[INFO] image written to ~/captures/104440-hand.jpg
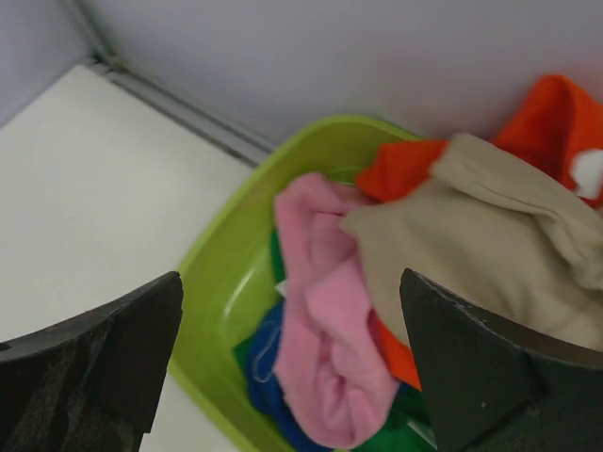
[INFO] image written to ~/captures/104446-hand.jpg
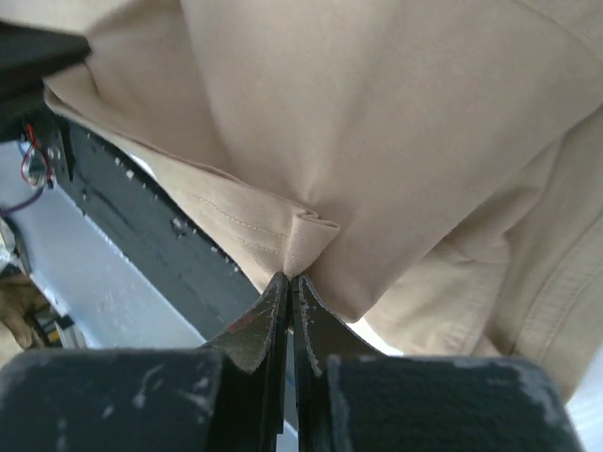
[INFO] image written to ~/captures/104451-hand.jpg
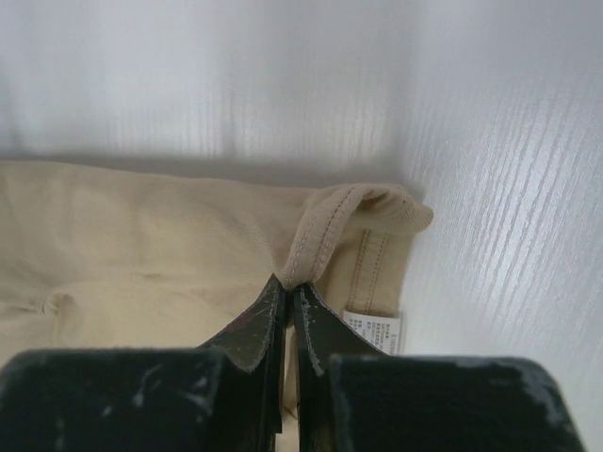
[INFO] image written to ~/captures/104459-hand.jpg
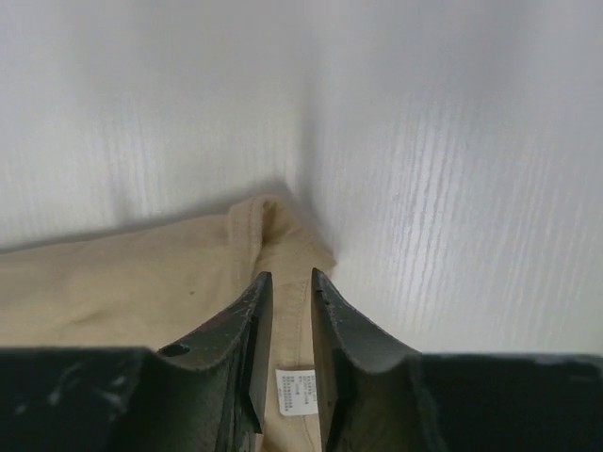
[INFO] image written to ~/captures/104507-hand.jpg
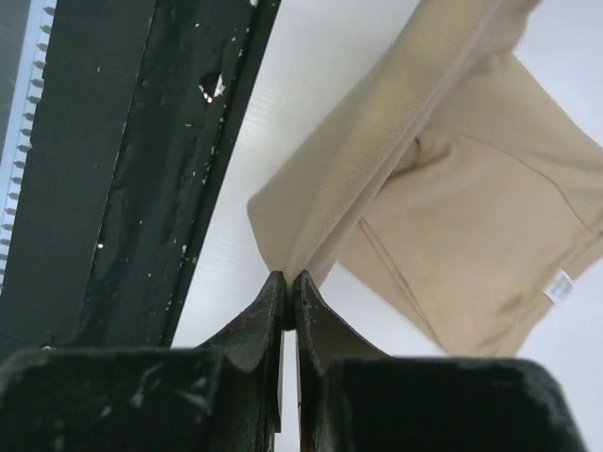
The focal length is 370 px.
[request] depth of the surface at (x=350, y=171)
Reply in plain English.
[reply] From the look of it, the surface at (x=350, y=171) is 14.6 cm from the camera.
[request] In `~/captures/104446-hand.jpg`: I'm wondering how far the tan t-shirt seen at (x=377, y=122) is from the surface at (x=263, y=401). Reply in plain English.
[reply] A straight line from the surface at (x=263, y=401) to the tan t-shirt seen at (x=377, y=122) would be 11.8 cm long.
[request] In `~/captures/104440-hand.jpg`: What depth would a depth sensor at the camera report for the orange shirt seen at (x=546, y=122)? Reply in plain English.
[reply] From the lens, the orange shirt seen at (x=546, y=122) is about 21.5 cm away.
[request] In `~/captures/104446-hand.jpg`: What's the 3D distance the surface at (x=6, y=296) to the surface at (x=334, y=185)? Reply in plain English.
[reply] The surface at (x=6, y=296) and the surface at (x=334, y=185) sit about 270.8 cm from each other.
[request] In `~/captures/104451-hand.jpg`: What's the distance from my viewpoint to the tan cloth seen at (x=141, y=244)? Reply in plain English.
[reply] From the lens, the tan cloth seen at (x=141, y=244) is about 21.1 cm away.
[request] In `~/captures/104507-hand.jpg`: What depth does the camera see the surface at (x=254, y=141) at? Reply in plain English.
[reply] Measured from the camera, the surface at (x=254, y=141) is 27.7 cm away.
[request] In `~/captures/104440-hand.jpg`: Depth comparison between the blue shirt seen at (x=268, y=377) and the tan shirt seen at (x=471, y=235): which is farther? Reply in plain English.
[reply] Between the tan shirt seen at (x=471, y=235) and the blue shirt seen at (x=268, y=377), the one that lies farther from the camera is the blue shirt.
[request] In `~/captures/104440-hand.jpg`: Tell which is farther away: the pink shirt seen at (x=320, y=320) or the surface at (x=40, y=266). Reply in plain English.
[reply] When the pink shirt seen at (x=320, y=320) and the surface at (x=40, y=266) are compared by camera distance, the farther is the surface at (x=40, y=266).
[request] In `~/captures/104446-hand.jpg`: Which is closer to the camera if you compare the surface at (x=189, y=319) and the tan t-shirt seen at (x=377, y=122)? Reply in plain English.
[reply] Comparing the surface at (x=189, y=319) with the tan t-shirt seen at (x=377, y=122), the nearer to the camera is the tan t-shirt seen at (x=377, y=122).
